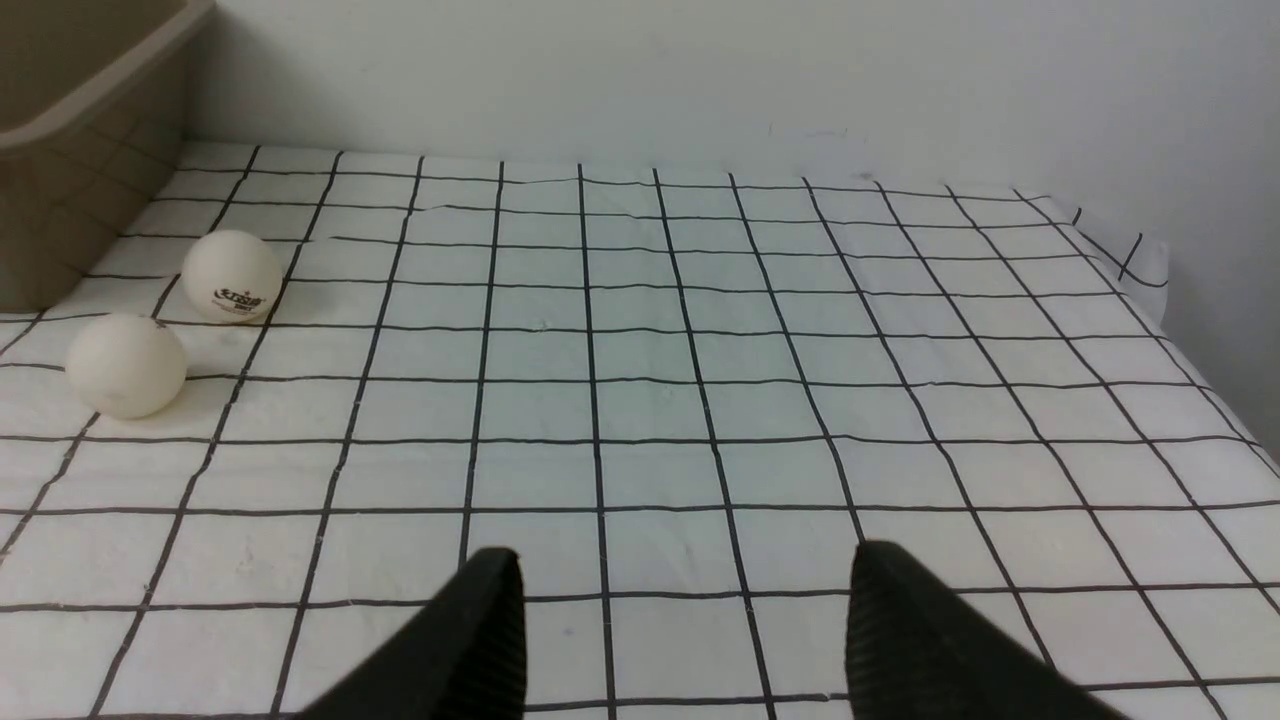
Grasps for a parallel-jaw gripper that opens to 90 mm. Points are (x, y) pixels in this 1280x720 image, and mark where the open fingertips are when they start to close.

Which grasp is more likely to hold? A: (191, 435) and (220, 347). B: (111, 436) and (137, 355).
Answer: B

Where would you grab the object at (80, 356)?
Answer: [[42, 387], [228, 382]]

